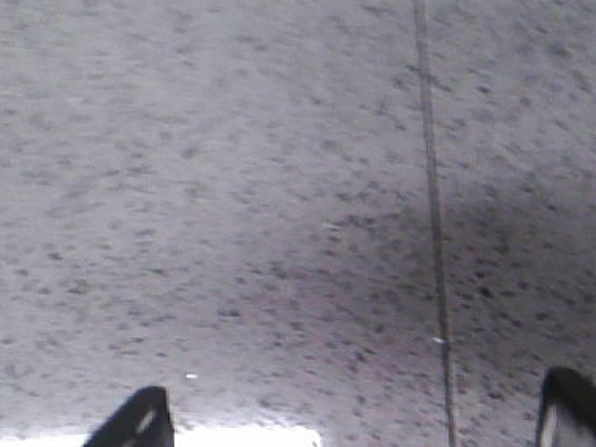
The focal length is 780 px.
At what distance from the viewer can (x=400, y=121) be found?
9.56 inches

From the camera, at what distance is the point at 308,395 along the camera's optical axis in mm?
239

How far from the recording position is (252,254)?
0.243 m

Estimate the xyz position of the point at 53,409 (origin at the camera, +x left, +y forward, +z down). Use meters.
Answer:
(0.074, 0.243, 0.056)

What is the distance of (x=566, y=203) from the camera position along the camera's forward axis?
23.8 centimetres

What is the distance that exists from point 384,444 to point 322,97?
0.109 metres

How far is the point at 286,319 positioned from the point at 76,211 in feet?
0.238

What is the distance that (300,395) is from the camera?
0.784 ft

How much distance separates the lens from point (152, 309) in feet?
0.798

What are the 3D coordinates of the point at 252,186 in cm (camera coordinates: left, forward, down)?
(1.4, 24.4, -1.2)

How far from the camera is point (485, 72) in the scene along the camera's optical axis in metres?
0.242

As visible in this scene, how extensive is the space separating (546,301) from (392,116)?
7.5 centimetres

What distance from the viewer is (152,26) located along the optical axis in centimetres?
24.9

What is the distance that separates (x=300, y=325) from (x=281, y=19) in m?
0.096

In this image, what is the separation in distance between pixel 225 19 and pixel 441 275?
10.5 cm

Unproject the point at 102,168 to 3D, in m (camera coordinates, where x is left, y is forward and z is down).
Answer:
(0.060, 0.247, -0.017)

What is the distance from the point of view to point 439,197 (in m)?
0.241

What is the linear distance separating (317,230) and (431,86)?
5.8 cm
